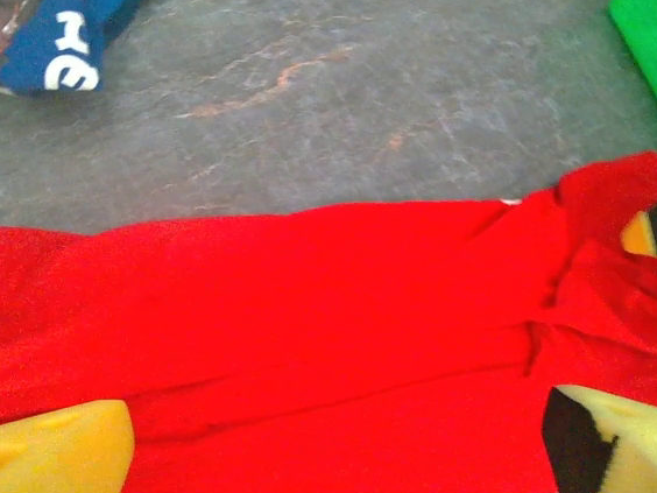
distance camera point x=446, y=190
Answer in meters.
0.41 m
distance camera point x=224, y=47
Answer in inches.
15 in
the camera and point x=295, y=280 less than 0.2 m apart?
No
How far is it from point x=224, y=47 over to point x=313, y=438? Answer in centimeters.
32 cm
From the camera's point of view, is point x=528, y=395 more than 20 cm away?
Yes
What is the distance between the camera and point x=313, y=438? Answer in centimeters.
30 cm
